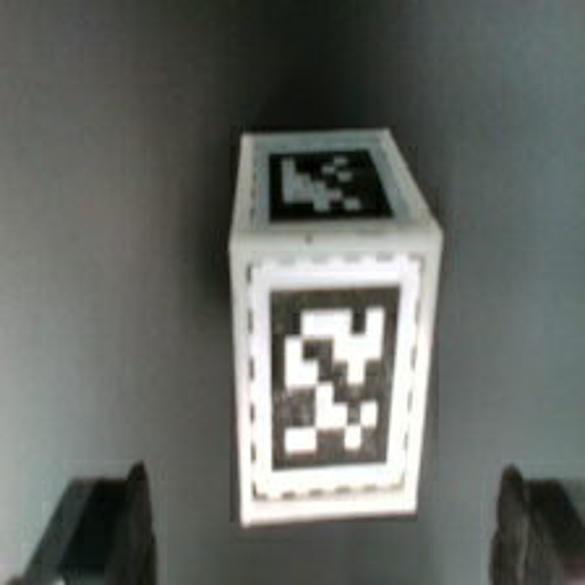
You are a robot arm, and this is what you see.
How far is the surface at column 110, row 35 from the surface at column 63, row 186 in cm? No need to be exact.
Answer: 2
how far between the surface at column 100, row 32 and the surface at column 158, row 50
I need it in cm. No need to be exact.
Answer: 1
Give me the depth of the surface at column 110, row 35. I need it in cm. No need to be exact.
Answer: 8
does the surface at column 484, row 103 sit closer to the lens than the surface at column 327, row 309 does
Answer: no
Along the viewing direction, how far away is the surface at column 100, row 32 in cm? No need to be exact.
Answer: 8
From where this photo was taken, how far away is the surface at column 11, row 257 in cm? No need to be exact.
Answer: 9
